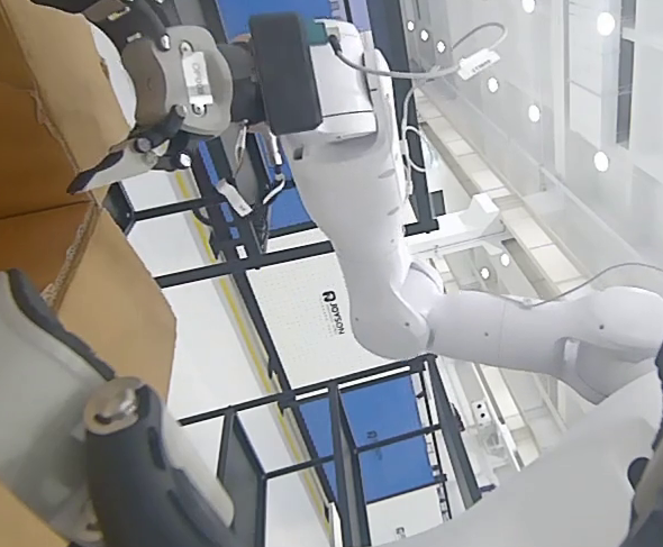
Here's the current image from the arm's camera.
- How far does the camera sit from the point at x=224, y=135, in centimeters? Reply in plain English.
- Roughly 41.3 centimetres from the viewpoint.
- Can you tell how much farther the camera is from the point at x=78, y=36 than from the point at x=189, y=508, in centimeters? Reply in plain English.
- Around 36.6 centimetres deeper.
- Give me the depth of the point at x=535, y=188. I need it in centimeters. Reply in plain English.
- The point at x=535, y=188 sits about 656.1 centimetres away.
